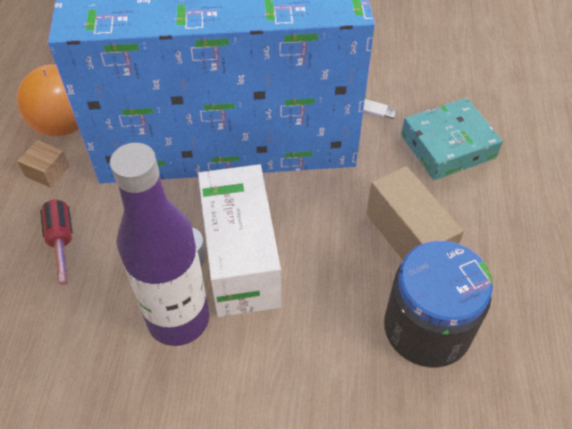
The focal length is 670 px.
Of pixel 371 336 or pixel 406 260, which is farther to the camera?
pixel 371 336

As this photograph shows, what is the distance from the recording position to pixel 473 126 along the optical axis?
29.24 inches

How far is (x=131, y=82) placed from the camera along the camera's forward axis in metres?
0.62

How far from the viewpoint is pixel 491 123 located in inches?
30.93

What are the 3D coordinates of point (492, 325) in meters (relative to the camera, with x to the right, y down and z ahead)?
(0.195, 0.105, 0.635)

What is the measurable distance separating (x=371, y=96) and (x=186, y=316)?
1.231 feet

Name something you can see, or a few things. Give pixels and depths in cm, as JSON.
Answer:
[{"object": "block", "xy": [43, 164], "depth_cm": 71.5}, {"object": "box", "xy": [408, 213], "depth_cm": 64.2}, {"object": "bottle", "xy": [158, 250], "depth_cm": 50.2}, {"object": "jar", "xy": [437, 303], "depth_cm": 54.1}]

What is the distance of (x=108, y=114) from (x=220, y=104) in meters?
0.11

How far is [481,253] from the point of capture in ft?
2.24

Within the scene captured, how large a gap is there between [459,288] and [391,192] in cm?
14.0

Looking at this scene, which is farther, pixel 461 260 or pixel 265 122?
pixel 265 122

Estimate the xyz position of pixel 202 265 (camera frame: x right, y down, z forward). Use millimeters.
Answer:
(-84, 51, 673)

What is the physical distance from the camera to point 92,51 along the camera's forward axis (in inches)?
23.09

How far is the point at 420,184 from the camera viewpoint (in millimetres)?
663

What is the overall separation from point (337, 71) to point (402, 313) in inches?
9.13

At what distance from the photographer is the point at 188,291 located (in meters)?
0.56

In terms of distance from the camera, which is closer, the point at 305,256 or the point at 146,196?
the point at 146,196

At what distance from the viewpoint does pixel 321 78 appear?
2.082 feet
